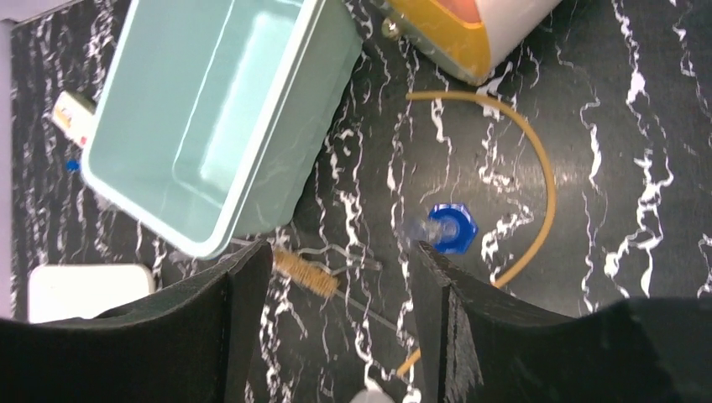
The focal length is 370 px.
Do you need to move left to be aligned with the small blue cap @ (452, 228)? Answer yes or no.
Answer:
no
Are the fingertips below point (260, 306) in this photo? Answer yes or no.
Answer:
no
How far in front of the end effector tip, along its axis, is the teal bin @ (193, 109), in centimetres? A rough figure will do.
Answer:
31 centimetres
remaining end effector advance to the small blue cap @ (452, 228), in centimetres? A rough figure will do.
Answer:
14 centimetres
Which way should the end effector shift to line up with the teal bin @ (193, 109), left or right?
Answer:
left
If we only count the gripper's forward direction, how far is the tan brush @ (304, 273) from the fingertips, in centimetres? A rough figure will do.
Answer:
13 centimetres
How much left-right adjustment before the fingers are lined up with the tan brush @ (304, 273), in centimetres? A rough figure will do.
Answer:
left: 5 centimetres
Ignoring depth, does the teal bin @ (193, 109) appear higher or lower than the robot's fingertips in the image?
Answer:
higher
